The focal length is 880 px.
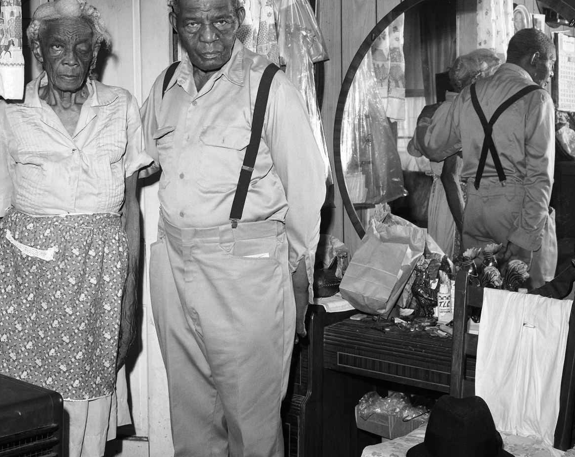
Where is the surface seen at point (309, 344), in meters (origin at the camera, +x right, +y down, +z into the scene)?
(0.08, 0.44, 3.36)

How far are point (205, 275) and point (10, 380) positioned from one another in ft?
2.05

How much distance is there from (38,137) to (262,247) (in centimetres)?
79

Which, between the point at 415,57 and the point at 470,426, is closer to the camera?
the point at 470,426

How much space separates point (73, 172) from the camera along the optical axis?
2.81 metres

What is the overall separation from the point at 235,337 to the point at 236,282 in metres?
0.17

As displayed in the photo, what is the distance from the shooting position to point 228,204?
2.69 meters

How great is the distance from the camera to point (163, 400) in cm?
371

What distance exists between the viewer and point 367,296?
11.2 feet

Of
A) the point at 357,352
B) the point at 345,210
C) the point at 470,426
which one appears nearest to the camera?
the point at 470,426

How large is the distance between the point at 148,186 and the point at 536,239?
1.59 metres

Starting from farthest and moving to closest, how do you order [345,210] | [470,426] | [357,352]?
[345,210] > [357,352] > [470,426]

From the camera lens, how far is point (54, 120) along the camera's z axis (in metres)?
2.82

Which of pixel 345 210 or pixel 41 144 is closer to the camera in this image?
pixel 41 144

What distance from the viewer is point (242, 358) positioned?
270 cm

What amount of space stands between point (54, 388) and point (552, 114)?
2.02 meters

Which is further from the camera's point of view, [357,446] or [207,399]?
[357,446]

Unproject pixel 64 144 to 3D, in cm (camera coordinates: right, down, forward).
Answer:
(-70, -26, 281)

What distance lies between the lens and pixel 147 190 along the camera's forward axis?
146 inches

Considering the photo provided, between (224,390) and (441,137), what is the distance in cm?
153

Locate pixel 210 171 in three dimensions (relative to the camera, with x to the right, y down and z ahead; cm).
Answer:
(-23, -17, 269)

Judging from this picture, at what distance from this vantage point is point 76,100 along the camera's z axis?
289 centimetres

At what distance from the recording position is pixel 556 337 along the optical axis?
2668mm
